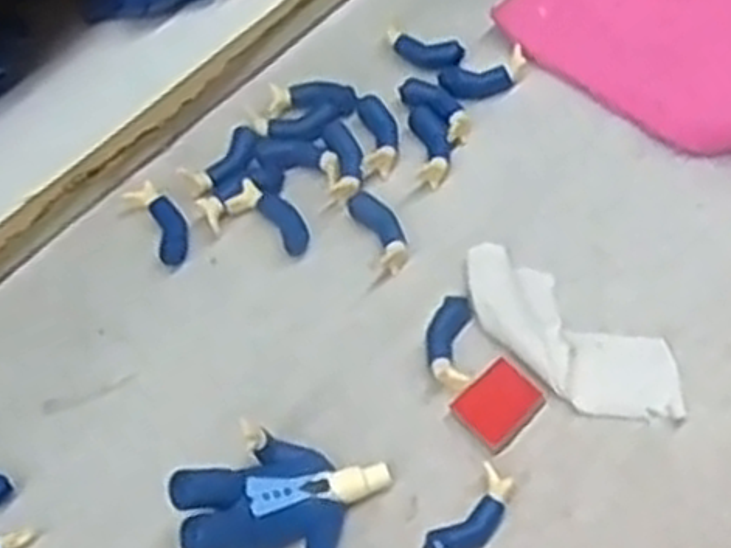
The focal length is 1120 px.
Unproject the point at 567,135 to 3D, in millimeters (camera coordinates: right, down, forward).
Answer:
(66, -45, 363)

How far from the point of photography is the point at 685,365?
1.041 feet

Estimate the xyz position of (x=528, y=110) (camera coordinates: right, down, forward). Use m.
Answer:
(0.054, -0.054, 0.369)

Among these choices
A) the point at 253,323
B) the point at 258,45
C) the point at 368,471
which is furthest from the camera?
the point at 258,45

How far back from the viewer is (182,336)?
340 mm

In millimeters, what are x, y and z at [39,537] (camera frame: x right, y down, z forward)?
(-90, 73, 312)

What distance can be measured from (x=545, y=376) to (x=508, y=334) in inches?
0.66

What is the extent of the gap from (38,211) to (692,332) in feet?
0.66

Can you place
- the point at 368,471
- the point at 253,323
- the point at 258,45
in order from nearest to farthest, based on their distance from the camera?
1. the point at 368,471
2. the point at 253,323
3. the point at 258,45

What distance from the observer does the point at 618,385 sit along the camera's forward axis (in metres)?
0.32

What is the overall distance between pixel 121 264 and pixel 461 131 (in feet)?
0.38

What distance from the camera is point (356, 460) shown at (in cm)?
31.5

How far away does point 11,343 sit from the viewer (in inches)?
13.48

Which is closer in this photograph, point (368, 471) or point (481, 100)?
point (368, 471)

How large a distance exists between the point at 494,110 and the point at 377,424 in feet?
0.38

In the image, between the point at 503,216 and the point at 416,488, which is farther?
the point at 503,216

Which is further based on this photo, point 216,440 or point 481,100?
point 481,100

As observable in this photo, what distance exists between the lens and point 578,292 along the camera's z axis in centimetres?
33.3

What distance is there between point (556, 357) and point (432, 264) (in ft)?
0.16

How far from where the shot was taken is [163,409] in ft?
1.08

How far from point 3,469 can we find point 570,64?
8.57 inches

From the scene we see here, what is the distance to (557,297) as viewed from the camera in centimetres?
33.2

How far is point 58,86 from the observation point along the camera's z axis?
0.37m
